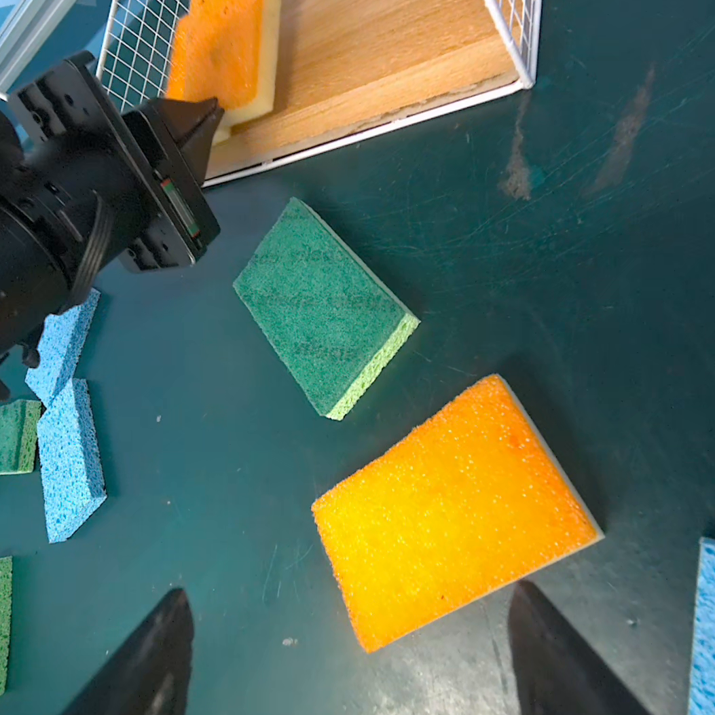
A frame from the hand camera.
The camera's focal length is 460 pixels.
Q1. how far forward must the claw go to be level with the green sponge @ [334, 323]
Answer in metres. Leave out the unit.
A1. 0.172

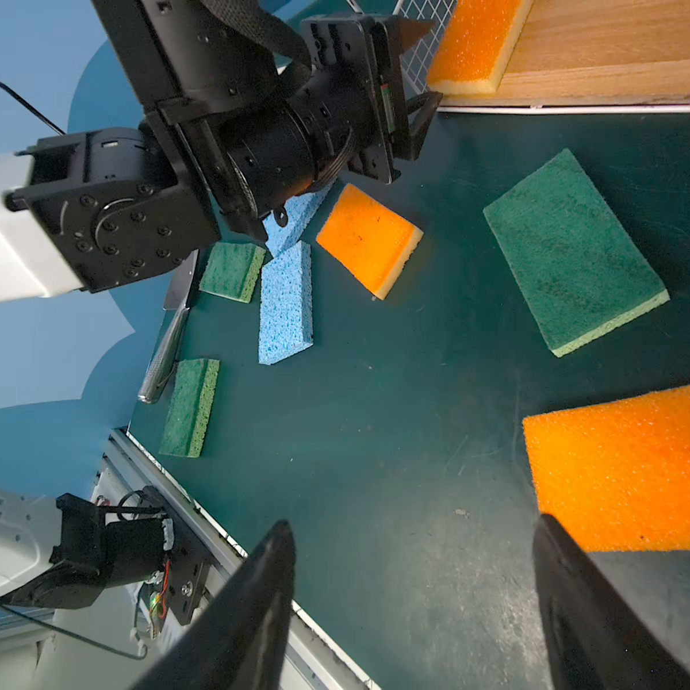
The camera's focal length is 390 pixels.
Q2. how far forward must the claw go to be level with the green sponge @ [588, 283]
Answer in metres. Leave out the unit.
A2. 0.162

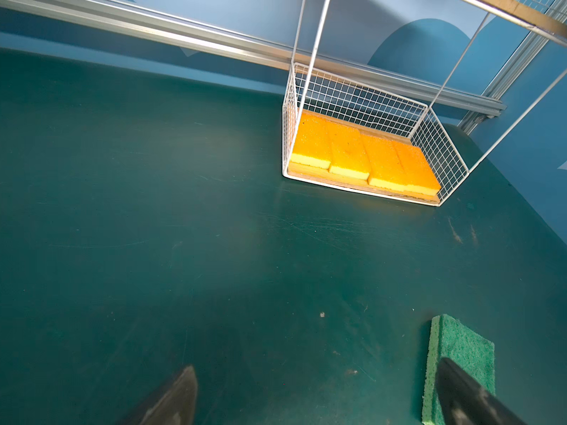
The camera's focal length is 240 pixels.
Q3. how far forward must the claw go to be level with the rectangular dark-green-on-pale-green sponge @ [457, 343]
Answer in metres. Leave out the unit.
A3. 0.123

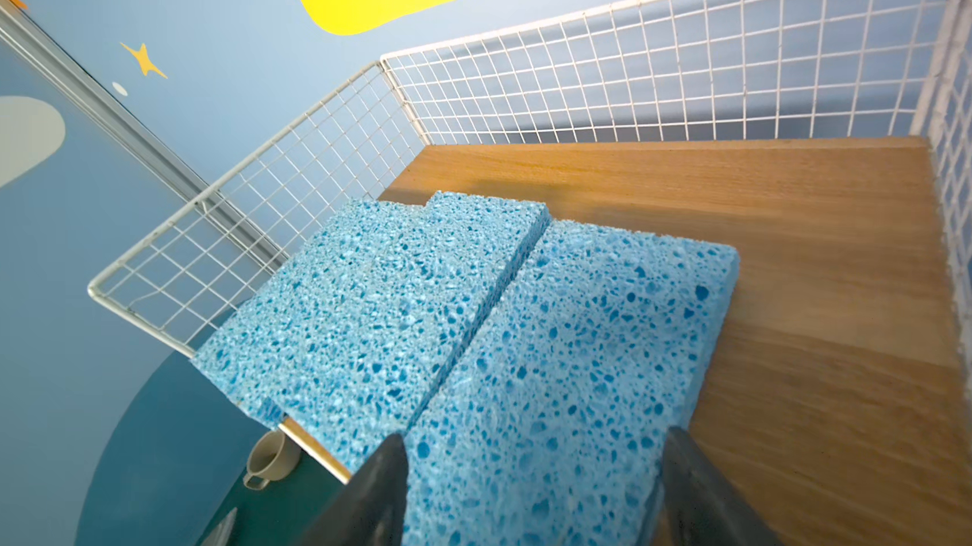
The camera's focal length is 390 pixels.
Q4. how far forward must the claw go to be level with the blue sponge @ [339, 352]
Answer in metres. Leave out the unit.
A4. 0.060

